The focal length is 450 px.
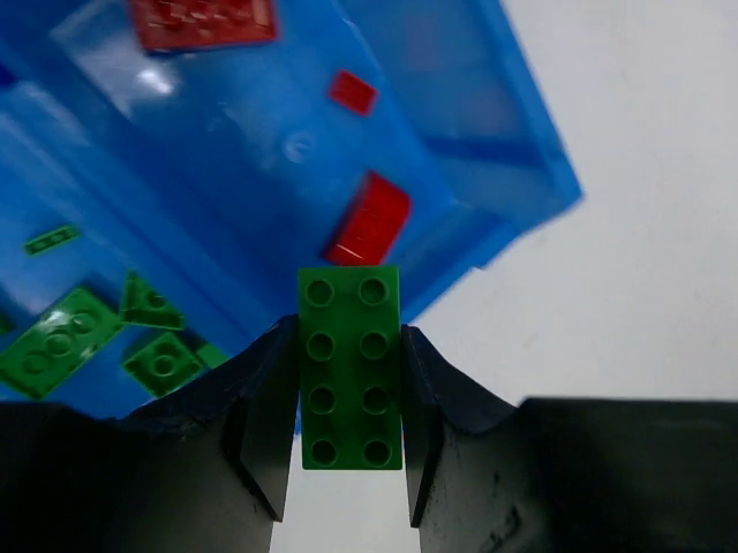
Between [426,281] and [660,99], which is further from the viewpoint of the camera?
[660,99]

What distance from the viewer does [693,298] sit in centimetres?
45.2

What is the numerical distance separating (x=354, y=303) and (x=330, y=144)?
0.15 m

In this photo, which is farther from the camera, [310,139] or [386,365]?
[310,139]

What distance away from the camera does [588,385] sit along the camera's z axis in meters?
0.43

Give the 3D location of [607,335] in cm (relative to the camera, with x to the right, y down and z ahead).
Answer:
(22.2, 5.1, 42.0)

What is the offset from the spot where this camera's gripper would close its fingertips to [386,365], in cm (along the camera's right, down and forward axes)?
(1.1, 0.9, -1.2)

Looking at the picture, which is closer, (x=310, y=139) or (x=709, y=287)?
(x=310, y=139)

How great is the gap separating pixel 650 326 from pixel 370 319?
0.41 metres

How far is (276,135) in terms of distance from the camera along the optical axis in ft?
0.82

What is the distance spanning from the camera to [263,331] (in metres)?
0.17

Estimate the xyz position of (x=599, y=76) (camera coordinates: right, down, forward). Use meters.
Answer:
(0.166, -0.147, 0.323)

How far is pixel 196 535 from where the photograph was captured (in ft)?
0.22

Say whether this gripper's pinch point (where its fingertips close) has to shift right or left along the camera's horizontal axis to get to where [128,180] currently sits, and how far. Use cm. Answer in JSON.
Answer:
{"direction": "left", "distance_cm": 6.7}

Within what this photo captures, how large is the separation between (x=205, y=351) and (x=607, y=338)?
14.03 inches

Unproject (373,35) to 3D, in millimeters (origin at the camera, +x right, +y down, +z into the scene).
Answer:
(2, -129, 237)

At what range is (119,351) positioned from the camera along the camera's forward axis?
0.26m

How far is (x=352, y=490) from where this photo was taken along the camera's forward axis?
0.36 m

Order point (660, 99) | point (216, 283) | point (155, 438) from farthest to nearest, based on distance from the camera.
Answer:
point (660, 99)
point (216, 283)
point (155, 438)

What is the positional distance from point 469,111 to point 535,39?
12.8 centimetres

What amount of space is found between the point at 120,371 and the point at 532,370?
0.32 metres

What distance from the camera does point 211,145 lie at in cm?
24.1

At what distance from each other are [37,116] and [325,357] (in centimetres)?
10.4

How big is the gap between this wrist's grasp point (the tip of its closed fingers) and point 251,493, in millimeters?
70

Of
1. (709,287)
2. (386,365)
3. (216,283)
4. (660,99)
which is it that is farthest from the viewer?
(709,287)

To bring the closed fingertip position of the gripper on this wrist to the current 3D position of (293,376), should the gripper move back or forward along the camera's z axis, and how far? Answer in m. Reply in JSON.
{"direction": "back", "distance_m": 0.021}

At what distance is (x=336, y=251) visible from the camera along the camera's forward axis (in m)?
0.27
